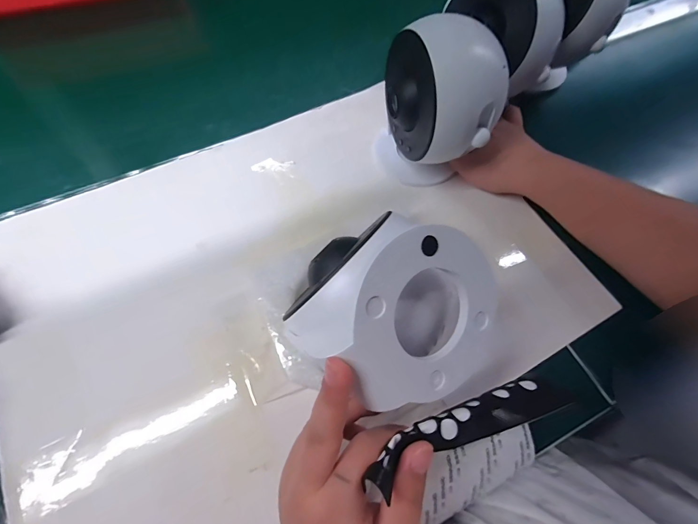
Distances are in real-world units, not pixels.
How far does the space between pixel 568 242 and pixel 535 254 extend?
35mm

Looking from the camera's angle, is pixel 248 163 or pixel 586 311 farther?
pixel 248 163

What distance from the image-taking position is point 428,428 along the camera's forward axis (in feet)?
0.61

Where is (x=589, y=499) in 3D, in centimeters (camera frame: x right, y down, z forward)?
(13.8, 13.7, 19.9)

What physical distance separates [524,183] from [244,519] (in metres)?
0.37

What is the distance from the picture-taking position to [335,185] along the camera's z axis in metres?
0.36

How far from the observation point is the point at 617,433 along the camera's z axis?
11.41 inches

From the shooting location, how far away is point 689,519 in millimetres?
174

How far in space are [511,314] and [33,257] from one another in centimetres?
43.5

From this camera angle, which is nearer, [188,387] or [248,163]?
[188,387]

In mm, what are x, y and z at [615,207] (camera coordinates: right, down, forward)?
(232, -47, 305)

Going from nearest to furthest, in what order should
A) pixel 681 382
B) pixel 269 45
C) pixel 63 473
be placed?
pixel 63 473 < pixel 681 382 < pixel 269 45

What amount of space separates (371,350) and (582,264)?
272mm

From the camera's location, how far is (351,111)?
0.39 metres

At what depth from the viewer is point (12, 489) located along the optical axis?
23.7cm

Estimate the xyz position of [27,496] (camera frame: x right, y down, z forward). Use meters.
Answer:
(-0.226, 0.164, 0.235)

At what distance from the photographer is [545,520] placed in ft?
0.67

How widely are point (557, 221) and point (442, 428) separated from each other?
0.824 ft

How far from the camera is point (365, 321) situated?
0.534 ft

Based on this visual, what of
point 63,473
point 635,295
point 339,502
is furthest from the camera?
point 635,295

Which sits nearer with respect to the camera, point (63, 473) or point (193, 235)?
point (63, 473)

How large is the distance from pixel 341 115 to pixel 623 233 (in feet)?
0.98

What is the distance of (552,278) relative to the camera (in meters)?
0.33
